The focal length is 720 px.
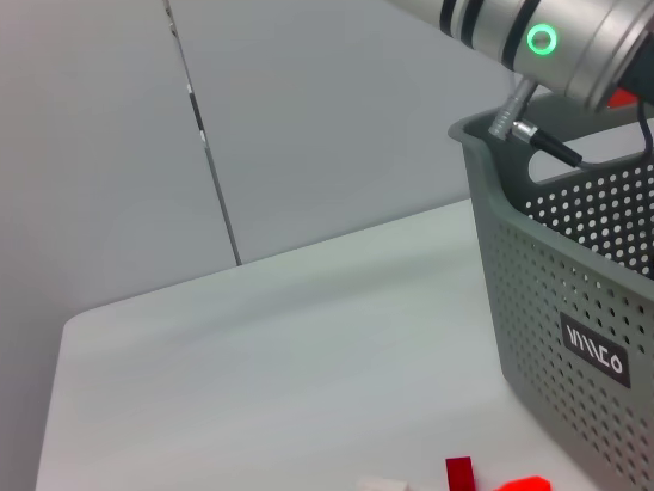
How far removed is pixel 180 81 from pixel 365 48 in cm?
22.0

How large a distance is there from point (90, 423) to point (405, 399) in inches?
11.03

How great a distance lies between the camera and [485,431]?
0.51m

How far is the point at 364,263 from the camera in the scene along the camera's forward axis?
2.704 ft

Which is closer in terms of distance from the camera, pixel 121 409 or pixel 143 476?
pixel 143 476

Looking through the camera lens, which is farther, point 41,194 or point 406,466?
point 41,194

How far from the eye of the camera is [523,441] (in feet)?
1.62

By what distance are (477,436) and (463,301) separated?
0.657 ft

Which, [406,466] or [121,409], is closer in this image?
[406,466]

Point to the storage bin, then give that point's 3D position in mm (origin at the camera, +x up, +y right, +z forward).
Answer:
(569, 290), at (-24, 128, 387)

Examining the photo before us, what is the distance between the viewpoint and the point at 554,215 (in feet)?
1.82

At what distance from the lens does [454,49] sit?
876mm

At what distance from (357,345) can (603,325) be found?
318 millimetres

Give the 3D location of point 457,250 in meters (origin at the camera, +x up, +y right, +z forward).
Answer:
(-0.005, 0.144, 0.802)

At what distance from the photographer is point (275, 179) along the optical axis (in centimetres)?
88.7

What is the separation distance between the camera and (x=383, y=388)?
587 mm

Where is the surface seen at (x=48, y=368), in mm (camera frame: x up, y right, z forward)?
(-153, -346, 901)

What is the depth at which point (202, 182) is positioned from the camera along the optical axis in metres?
0.87
